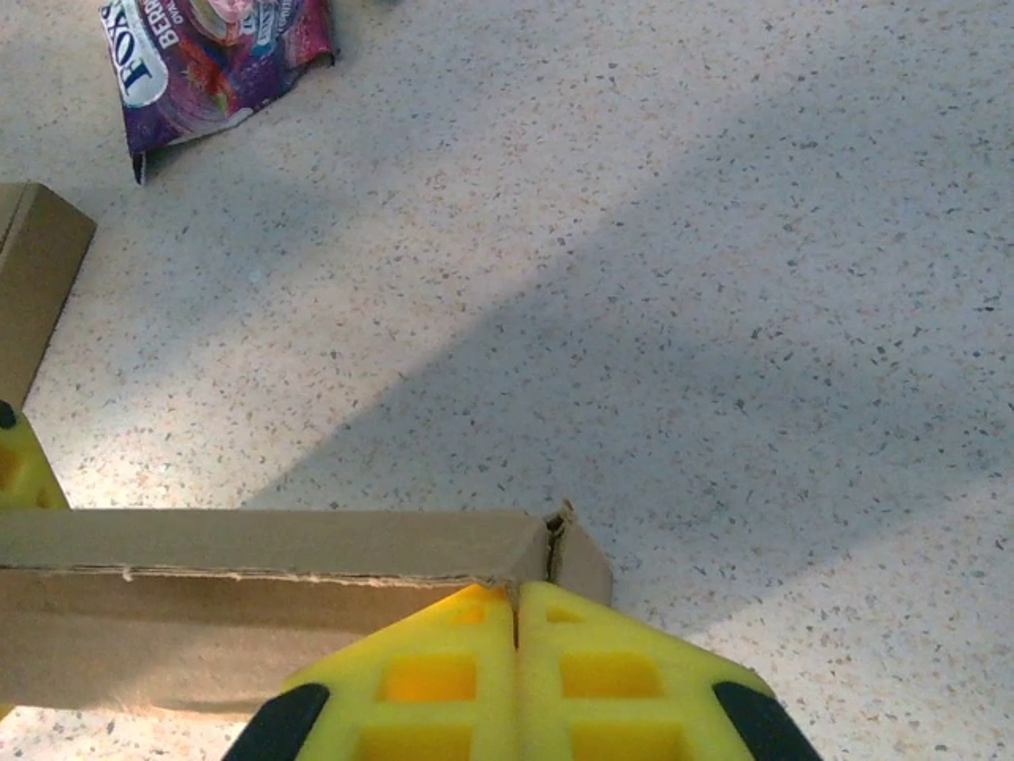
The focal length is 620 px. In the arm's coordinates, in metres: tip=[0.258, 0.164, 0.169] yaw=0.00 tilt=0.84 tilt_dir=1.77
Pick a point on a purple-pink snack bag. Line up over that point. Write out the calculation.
Purple-pink snack bag: at (198, 64)
Going straight down, the gripper lands at: (609, 619)
Error right in the image: about -0.216 m
Error up in the image: about 0.305 m
Image right, in the arm's axes = (cos(yaw), sin(yaw)) = (cos(0.00), sin(0.00)) = (1.000, 0.000)
Image up, in the arm's axes = (-sin(yaw), cos(yaw)) = (0.000, 1.000)
Move = error right * image right + error up * image up = -0.216 * (1.000, 0.000) + 0.305 * (0.000, 1.000) = (-0.216, 0.305) m
Goal = tip + move = (0.258, 0.164) + (-0.216, 0.305) = (0.042, 0.469) m
Distance to move = sqrt((-0.216)^2 + 0.305^2) = 0.374 m
Lined up already (within 0.02 m)? 0.374 >= 0.02, so no
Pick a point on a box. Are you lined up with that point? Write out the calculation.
Box: at (43, 233)
Going straight down, the gripper lands at: (609, 619)
Error right in the image: about -0.297 m
Error up in the image: about 0.202 m
Image right, in the arm's axes = (cos(yaw), sin(yaw)) = (cos(0.00), sin(0.00)) = (1.000, 0.000)
Image up, in the arm's axes = (-sin(yaw), cos(yaw)) = (0.000, 1.000)
Move = error right * image right + error up * image up = -0.297 * (1.000, 0.000) + 0.202 * (0.000, 1.000) = (-0.297, 0.202) m
Goal = tip + move = (0.258, 0.164) + (-0.297, 0.202) = (-0.039, 0.366) m
Distance to move = sqrt((-0.297)^2 + 0.202^2) = 0.359 m
Lined up (within 0.02 m)? 0.359 >= 0.02, so no
